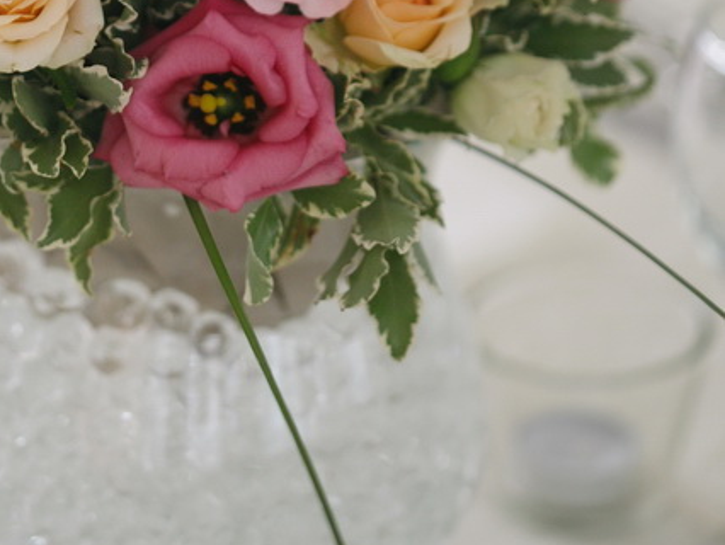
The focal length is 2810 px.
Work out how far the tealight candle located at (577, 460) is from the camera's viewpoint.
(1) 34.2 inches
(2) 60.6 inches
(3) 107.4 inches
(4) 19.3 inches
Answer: (1)
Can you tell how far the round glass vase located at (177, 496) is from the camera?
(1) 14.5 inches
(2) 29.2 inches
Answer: (2)
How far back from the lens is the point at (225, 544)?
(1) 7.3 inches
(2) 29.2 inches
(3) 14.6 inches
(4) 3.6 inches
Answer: (2)
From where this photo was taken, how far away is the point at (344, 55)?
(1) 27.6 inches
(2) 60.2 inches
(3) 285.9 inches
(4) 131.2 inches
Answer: (1)
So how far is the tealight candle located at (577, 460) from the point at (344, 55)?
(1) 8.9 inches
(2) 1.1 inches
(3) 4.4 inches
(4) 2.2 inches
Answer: (1)
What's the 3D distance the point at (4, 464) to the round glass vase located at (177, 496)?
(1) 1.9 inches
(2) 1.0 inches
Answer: (1)
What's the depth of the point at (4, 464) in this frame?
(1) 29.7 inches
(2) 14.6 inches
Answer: (1)
